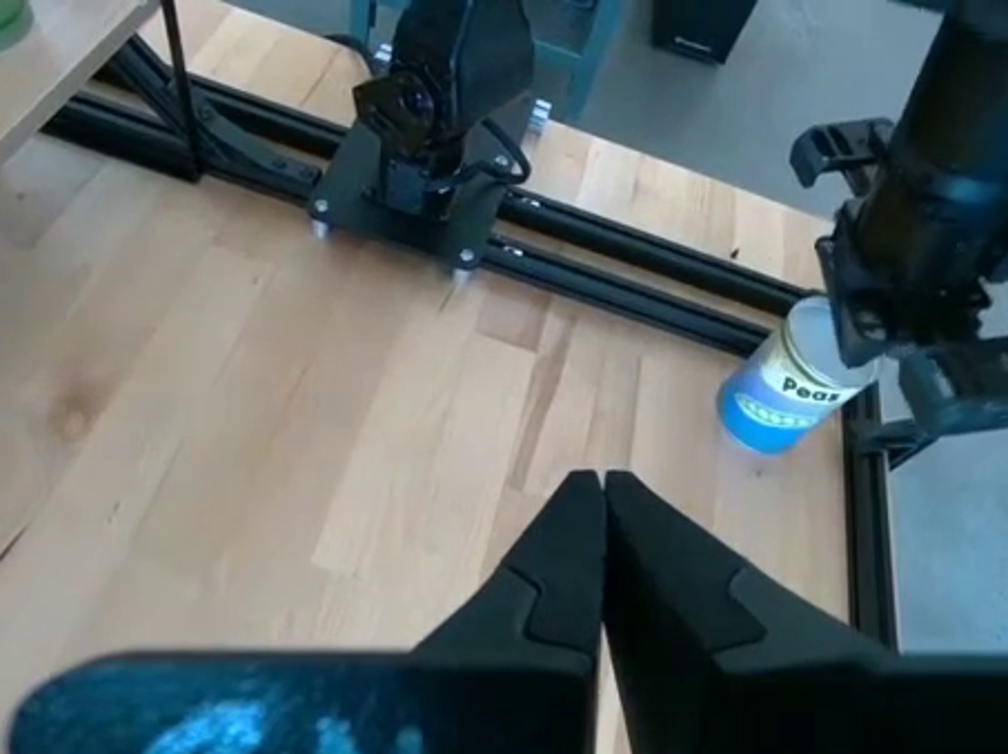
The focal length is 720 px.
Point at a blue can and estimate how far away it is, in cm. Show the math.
Position in the image: (793, 390)
Edge pixels: (760, 345), (821, 421)
Size in pixels = √((821 - 760)² + (421 - 345)²) = 97 px
Physical size ≈ 6.4 cm
Depth = focal length · physical size / size in pixels = 720 · 6.4 / 97 = 47.5 cm
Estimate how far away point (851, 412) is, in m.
0.542
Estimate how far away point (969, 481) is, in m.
1.683
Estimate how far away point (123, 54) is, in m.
0.454
